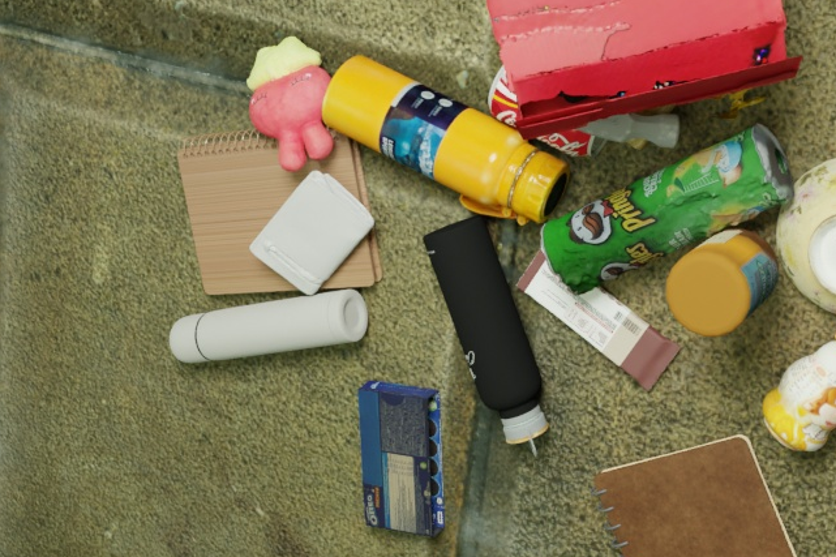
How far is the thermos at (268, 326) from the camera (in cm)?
123.5
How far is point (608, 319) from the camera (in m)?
1.11
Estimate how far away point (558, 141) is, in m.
1.04
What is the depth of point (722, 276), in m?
0.95
